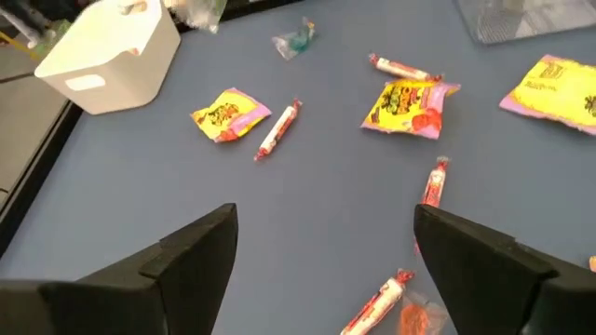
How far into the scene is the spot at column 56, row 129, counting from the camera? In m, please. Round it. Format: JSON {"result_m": 0.43}
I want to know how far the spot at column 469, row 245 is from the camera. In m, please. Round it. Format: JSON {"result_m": 0.08}
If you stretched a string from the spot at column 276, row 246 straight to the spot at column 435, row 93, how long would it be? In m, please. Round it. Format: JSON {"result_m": 0.20}
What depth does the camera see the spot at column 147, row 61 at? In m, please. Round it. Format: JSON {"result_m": 0.42}
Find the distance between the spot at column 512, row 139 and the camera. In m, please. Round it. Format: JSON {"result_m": 0.27}
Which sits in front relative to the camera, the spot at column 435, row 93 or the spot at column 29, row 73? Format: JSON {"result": "spot at column 435, row 93"}
